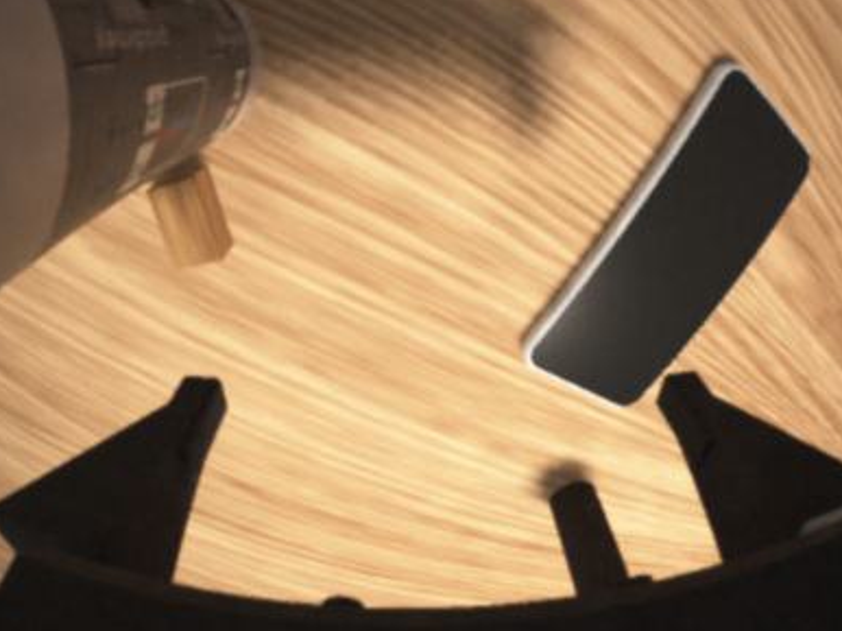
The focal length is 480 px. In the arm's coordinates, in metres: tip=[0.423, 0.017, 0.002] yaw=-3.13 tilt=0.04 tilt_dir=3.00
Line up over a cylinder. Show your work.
Cylinder: pixel (587, 538)
Spot straight below the gripper: (424, 248)
Error right in the picture ≈ 0.088 m
Error up in the picture ≈ -0.151 m
Picture right, in the arm's axes = (cos(yaw), sin(yaw)) = (cos(-3.13), sin(-3.13)) = (-1.000, -0.012)
Picture up, in the arm's axes = (-sin(yaw), cos(yaw)) = (0.012, -1.000)
Move = error right × picture right + error up × picture up = 0.088 × (-1.000, -0.012) + (-0.151) × (0.012, -1.000) = (-0.090, 0.150) m
Goal = tip + move = (0.423, 0.017) + (-0.090, 0.150) = (0.333, 0.167) m
Length of the move = √((-0.090)² + 0.150²) = 0.175 m
Lined up before the move (within 0.02 m)? 0.175 ≥ 0.02, so no
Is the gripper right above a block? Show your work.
Block: pixel (190, 219)
Spot straight below the gripper: (424, 248)
Error right in the picture ≈ -0.084 m
Error up in the picture ≈ 0.020 m
Picture right, in the arm's axes = (cos(yaw), sin(yaw)) = (cos(-3.13), sin(-3.13)) = (-1.000, -0.012)
Picture up, in the arm's axes = (-sin(yaw), cos(yaw)) = (0.012, -1.000)
Move = error right × picture right + error up × picture up = -0.084 × (-1.000, -0.012) + 0.020 × (0.012, -1.000) = (0.084, -0.019) m
Goal = tip + move = (0.423, 0.017) + (0.084, -0.019) = (0.507, -0.002) m
Length of the move = √(0.084² + (-0.019)²) = 0.086 m
Lined up (within 0.02 m)? 0.086 ≥ 0.02, so no
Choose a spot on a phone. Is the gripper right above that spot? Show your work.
Phone: pixel (675, 243)
Spot straight below the gripper: (424, 248)
Error right in the picture ≈ 0.104 m
Error up in the picture ≈ 0.005 m
Picture right, in the arm's axes = (cos(yaw), sin(yaw)) = (cos(-3.13), sin(-3.13)) = (-1.000, -0.012)
Picture up, in the arm's axes = (-sin(yaw), cos(yaw)) = (0.012, -1.000)
Move = error right × picture right + error up × picture up = 0.104 × (-1.000, -0.012) + 0.005 × (0.012, -1.000) = (-0.104, -0.006) m
Goal = tip + move = (0.423, 0.017) + (-0.104, -0.006) = (0.319, 0.011) m
Length of the move = √((-0.104)² + (-0.006)²) = 0.104 m
Lined up (within 0.02 m)? 0.104 ≥ 0.02, so no
